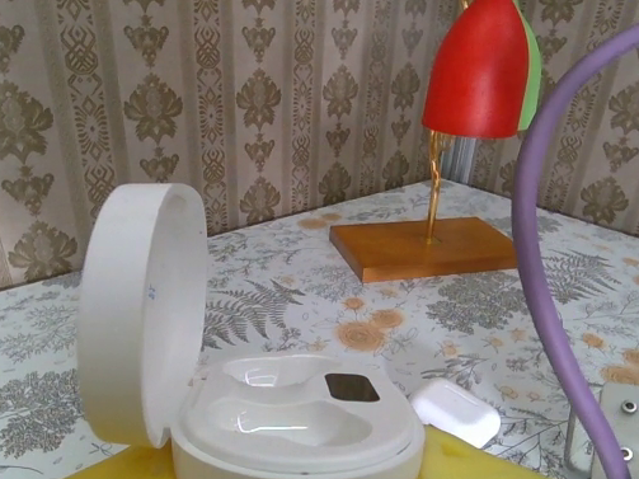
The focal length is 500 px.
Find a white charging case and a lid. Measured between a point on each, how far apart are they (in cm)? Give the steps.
White charging case: pixel (297, 447), depth ≈ 6.4 cm
Lid: pixel (142, 290), depth ≈ 5.8 cm
Difference across the image ≈ 2.8 cm
Depth difference = 6.4 - 5.8 = 0.6 cm
Total distance = √(difference across the image² + depth difference²) = √(2.8² + 0.6²) = 2.9 cm
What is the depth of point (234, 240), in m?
0.62
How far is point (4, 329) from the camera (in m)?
0.44
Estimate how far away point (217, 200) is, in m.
0.64
